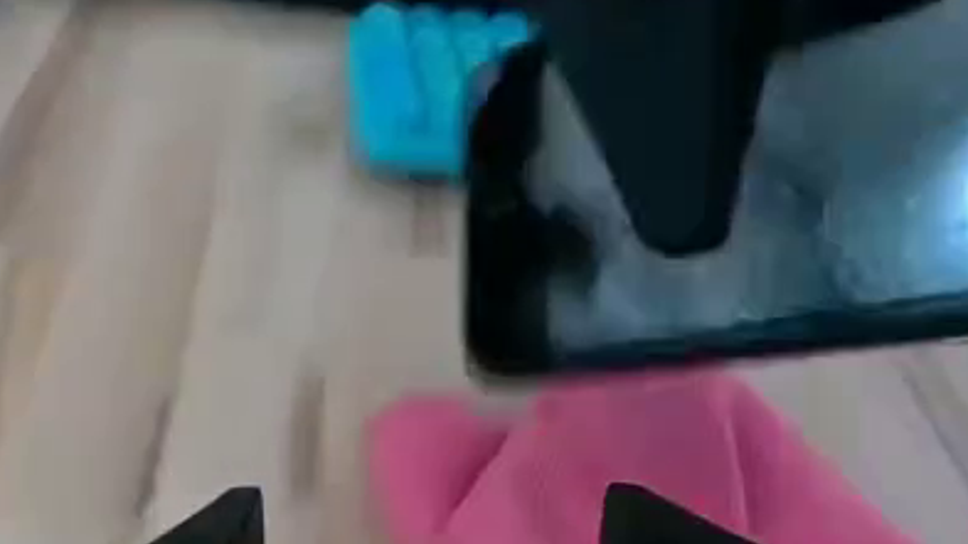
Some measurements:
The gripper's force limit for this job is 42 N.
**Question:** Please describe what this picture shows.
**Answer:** A blurry close view of a light wooden surface with a pink cloth, a bright blue ridged object, and a dark-rimmed object with a shiny grey surface, with dark gripper tips at the bottom edge.

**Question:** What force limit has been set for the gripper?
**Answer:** 42 N

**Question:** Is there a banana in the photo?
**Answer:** No, there is no banana in view.

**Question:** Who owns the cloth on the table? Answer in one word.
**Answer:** Unknown

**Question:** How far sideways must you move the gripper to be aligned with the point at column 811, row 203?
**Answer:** right by 57mm

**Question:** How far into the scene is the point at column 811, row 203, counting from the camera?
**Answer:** 120mm

